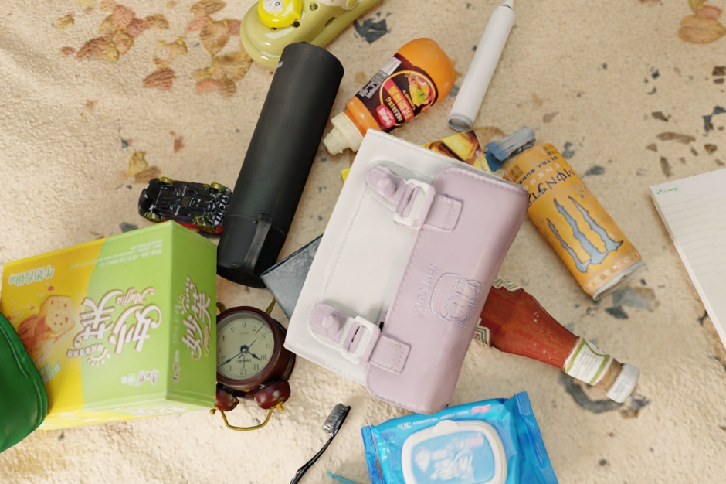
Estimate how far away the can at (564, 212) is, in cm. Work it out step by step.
Opposite edges: (520, 153), (620, 284)
True size across the view ≈ 15.2 cm
Apparent size = √((620 − 520)² + (284 − 153)²) = 165 px
Focal length ≈ 710 px
Distance from the camera = focal length × true size / apparent size = 710 × 15.2 / 165 = 65.4 cm
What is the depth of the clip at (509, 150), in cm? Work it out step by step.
Opposite edges: (485, 160), (535, 135)
True size across the view ≈ 5.5 cm
Apparent size = √((535 − 485)² + (160 − 135)²) = 56 px
Distance from the camera = focal length × true size / apparent size = 710 × 5.5 / 56 = 69.7 cm
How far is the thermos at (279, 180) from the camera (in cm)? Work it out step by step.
Opposite edges: (320, 47), (236, 283)
True size across the view ≈ 24.6 cm
Apparent size = √((320 − 236)² + (283 − 47)²) = 251 px
Distance from the camera = focal length × true size / apparent size = 710 × 24.6 / 251 = 69.6 cm
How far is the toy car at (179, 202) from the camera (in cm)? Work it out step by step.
Opposite edges: (140, 193), (225, 210)
True size across the view ≈ 8.9 cm
Apparent size = √((225 − 140)² + (210 − 193)²) = 87 px
Distance from the camera = focal length × true size / apparent size = 710 × 8.9 / 87 = 72.6 cm
